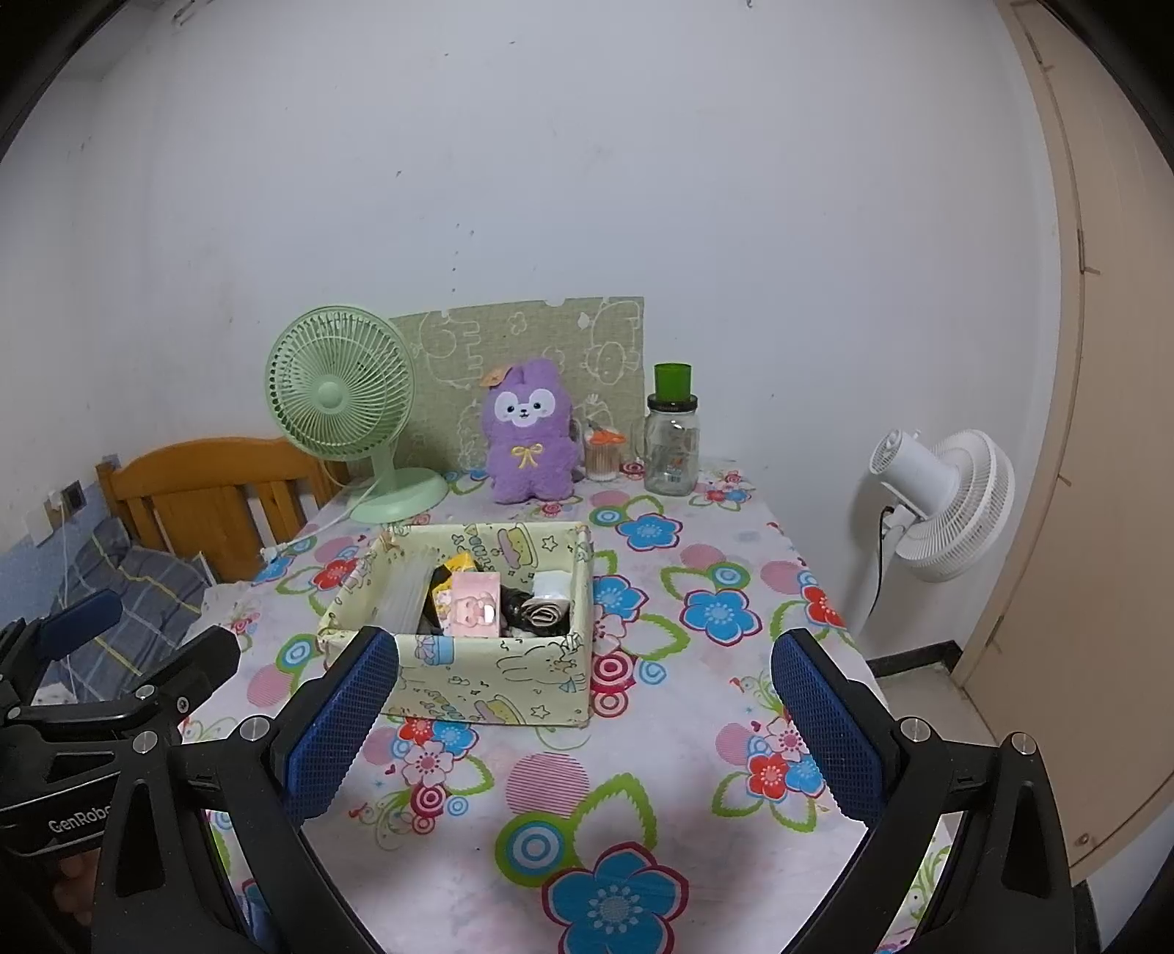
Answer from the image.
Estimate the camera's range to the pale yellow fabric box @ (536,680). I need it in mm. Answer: I'd say 283mm.
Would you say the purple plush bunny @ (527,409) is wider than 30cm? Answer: Nope.
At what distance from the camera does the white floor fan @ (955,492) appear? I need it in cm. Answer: Approximately 56cm.
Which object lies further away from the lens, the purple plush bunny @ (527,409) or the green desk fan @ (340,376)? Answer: The purple plush bunny sits farther back.
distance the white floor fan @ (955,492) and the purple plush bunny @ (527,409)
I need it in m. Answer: It comes to 0.71m.
